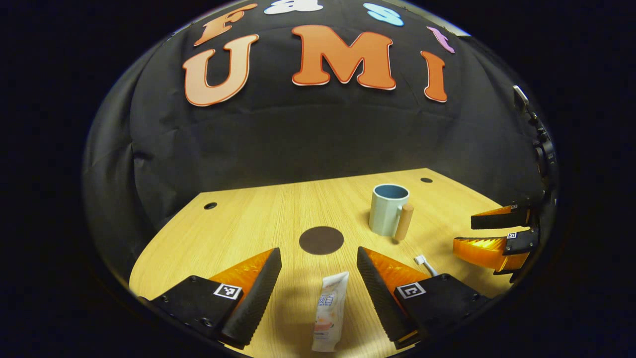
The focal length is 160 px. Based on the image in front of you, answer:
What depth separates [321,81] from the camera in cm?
38.1

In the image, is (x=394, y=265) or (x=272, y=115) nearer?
(x=394, y=265)

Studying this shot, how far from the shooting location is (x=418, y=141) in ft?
1.830

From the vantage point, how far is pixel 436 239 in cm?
23.5

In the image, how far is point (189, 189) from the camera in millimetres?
503

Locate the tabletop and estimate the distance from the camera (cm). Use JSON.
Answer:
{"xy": [258, 219], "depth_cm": 35.0}

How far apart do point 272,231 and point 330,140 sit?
0.370 m

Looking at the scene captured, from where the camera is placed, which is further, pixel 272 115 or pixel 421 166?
pixel 421 166

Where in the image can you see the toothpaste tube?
[328, 317]

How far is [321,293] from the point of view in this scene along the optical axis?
16.7cm

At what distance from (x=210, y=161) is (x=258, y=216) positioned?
1.063 ft

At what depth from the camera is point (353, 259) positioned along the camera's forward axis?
228mm

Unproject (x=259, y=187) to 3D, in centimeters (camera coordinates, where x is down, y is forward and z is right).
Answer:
(2.0, 53.5, -20.8)

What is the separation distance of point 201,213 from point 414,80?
910mm

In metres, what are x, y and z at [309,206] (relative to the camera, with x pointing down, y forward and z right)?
(0.069, 0.404, -0.024)

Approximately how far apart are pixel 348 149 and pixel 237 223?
1.425 ft

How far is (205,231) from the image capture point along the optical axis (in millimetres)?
292

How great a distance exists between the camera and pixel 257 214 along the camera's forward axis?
37.3cm

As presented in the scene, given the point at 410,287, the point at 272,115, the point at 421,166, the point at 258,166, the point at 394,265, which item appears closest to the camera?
the point at 410,287
